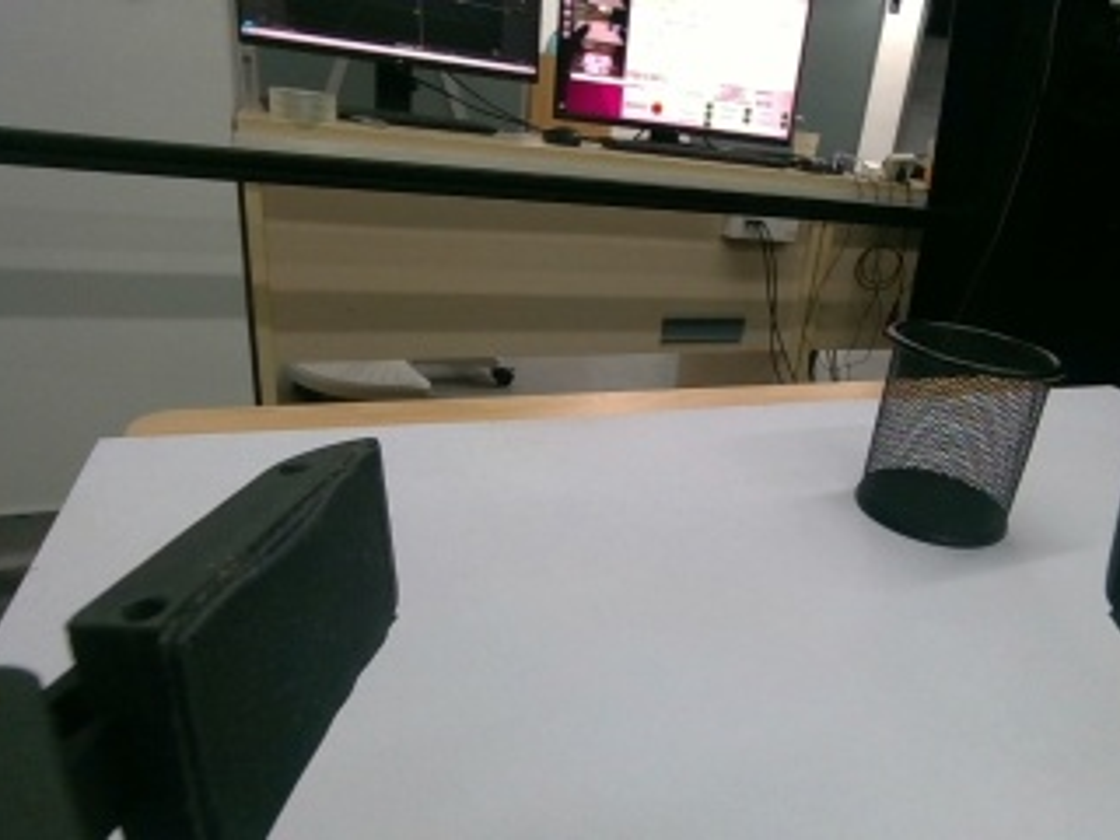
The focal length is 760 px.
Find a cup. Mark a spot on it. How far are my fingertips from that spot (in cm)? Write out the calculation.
Where the fingertips would meet: pixel (734, 469), depth ≈ 11.4 cm
Cup: pixel (957, 428), depth ≈ 37.2 cm
Forward = object depth - fingertip depth = 37.2 - 11.4 = 25.8 cm
Right of the fingertips ≈ 13.1 cm
Down from the fingertips ≈ -0.3 cm
Straight-line distance = √(forward² + right² + down²) = √(25.8² + 13.1² + (-0.3)²) = 28.9 cm
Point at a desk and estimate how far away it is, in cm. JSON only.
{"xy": [505, 246], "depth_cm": 147.6}
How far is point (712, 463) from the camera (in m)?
0.457
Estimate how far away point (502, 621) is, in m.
0.293
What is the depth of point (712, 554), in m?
0.358
